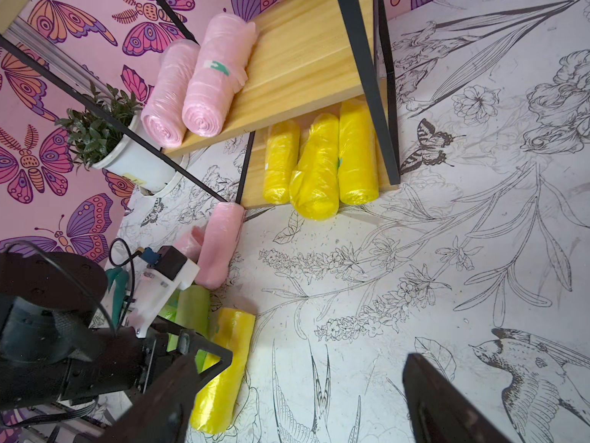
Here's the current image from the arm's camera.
How much more forward travel do the fingers need to be level with the stray pink roll located at x=227, y=214?
a) 0.115 m
b) 0.198 m
c) 0.342 m
d) 0.066 m
c
What direction, left or right, puts the gripper in line with the yellow roll located at x=212, y=411?
a) right
b) left
b
The gripper needs to line up with the stray pink roll located at x=227, y=214; what side-to-side move does that take?
a) 0.127 m to the right
b) 0.127 m to the left
b
